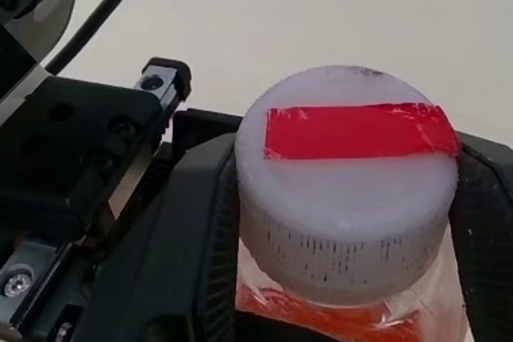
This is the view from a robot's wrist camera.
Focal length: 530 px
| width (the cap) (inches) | 1.4 |
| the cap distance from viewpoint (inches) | 3.5 |
